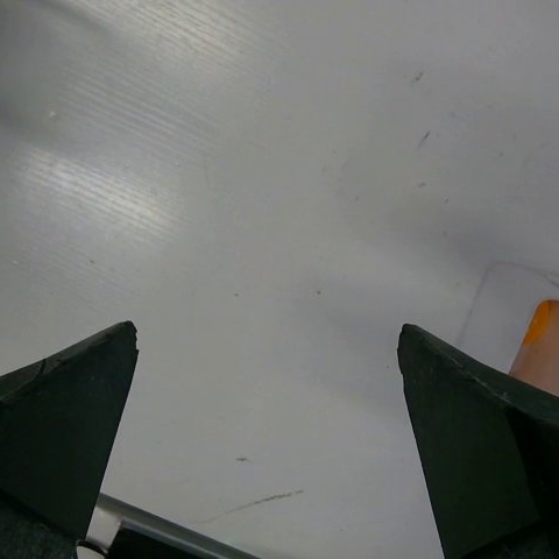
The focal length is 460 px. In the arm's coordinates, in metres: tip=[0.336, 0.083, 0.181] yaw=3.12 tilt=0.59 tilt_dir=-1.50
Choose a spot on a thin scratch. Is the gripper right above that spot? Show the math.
Thin scratch: at (253, 503)
Where the gripper would land: (291, 232)
Gap right in the picture ≈ -0.031 m
Gap up in the picture ≈ -0.234 m
Picture right, in the arm's axes = (cos(yaw), sin(yaw)) = (cos(3.12), sin(3.12)) = (-1.000, 0.022)
Picture up, in the arm's axes = (-sin(yaw), cos(yaw)) = (-0.022, -1.000)
Move = gap right × picture right + gap up × picture up = -0.031 × (-1.000, 0.022) + (-0.234) × (-0.022, -1.000) = (0.036, 0.233) m
New position = tip + move = (0.336, 0.083) + (0.036, 0.233) = (0.372, 0.316) m
Distance to move = √(0.036² + 0.233²) = 0.236 m
Lined up (within 0.02 m)? 0.236 ≥ 0.02, so no
